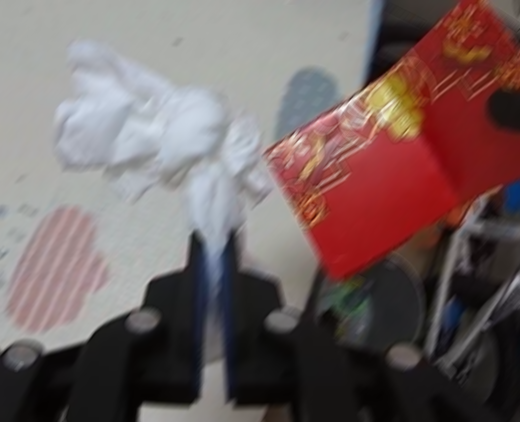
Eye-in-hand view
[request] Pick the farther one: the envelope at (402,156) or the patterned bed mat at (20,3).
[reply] The patterned bed mat, it's more distant.
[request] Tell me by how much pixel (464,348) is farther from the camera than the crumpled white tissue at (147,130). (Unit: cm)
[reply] It's 53.0 cm farther away.
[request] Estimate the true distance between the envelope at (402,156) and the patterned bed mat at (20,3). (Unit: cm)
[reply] roughly 65.4 cm
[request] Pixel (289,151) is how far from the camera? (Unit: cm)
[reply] That's 21.3 cm.
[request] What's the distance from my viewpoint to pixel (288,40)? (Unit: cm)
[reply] The depth is 57.0 cm.
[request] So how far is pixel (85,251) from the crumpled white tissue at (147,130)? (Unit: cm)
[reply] Best guess: 35.3 cm.
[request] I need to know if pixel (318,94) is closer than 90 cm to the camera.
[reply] yes
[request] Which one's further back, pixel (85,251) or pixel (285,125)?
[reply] Pixel (285,125), I'd say.
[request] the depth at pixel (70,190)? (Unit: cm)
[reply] Maybe 43.8 cm.
